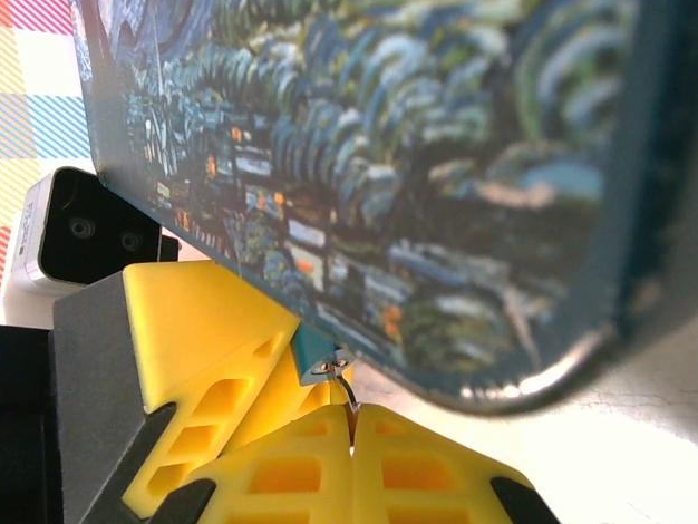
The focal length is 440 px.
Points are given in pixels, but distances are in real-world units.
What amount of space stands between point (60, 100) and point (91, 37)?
2.062 feet

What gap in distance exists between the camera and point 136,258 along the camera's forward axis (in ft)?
0.544

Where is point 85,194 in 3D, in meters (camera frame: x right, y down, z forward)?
(-0.095, -0.024, 0.156)

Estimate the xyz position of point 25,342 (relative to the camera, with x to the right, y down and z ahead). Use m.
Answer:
(-0.089, 0.022, 0.118)

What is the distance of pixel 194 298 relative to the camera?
9.2 cm

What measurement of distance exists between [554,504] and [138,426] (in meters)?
0.101

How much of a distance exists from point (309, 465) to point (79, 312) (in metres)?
0.071

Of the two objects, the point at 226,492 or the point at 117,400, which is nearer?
the point at 226,492

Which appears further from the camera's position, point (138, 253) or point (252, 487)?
point (138, 253)

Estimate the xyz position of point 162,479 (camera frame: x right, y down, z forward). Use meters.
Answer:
(-0.039, 0.046, 0.091)

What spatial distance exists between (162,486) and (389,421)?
0.166 feet

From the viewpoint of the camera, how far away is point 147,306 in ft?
0.296

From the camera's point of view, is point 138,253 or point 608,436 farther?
point 138,253

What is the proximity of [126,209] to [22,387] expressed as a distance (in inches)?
3.02

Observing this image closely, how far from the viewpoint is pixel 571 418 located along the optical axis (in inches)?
4.07

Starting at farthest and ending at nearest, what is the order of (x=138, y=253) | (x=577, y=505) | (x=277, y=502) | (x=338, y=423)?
(x=138, y=253)
(x=577, y=505)
(x=338, y=423)
(x=277, y=502)

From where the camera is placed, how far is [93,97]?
122mm

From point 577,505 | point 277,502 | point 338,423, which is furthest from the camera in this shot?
point 577,505

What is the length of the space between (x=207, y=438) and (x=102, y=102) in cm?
9.0

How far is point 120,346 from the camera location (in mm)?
90

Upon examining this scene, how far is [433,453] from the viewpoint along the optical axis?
0.071m

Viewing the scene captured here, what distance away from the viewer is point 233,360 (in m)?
0.086

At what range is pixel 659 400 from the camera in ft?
0.288
